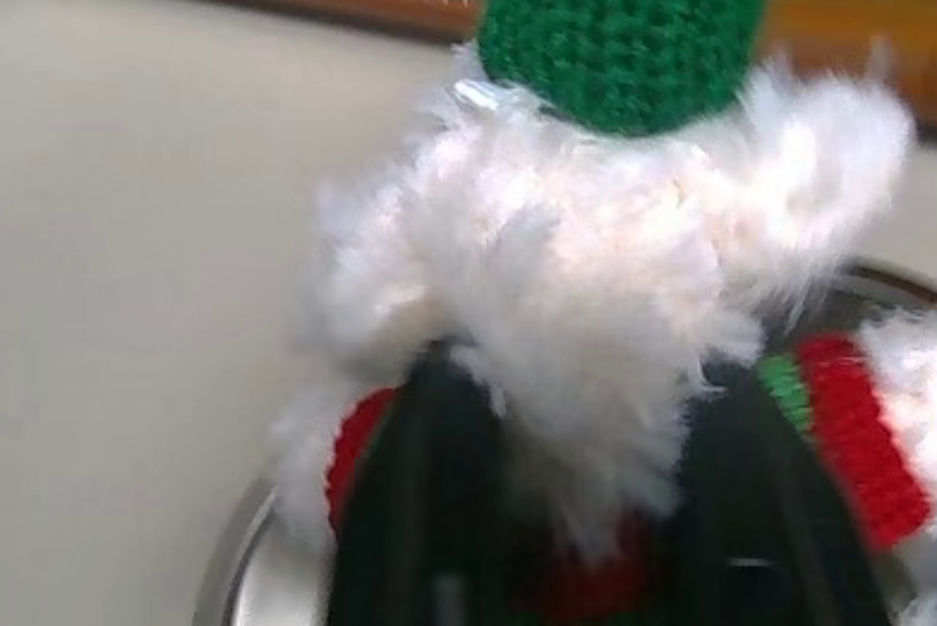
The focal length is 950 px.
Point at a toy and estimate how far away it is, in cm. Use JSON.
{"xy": [621, 195], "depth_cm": 9.8}
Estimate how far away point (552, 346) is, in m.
0.091
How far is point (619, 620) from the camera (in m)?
0.095
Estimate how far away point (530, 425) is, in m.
0.091
